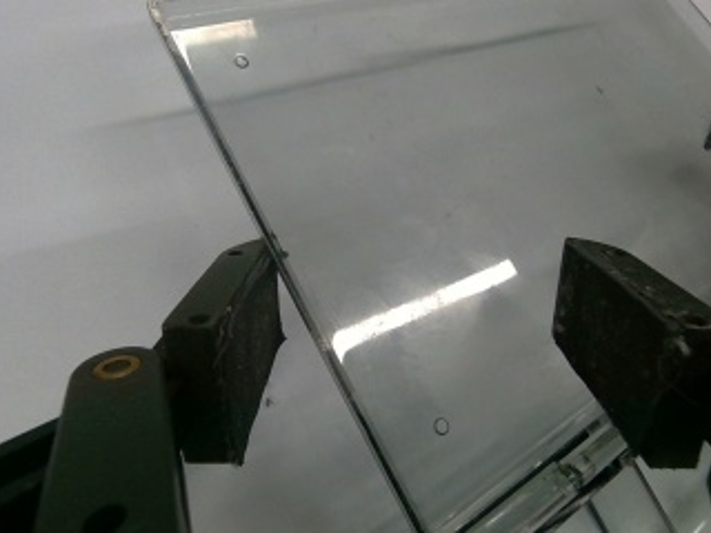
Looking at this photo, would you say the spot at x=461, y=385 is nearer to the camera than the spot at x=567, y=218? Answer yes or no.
Yes
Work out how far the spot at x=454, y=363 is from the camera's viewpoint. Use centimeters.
13.5 cm
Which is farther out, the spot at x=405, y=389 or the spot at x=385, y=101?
The spot at x=385, y=101
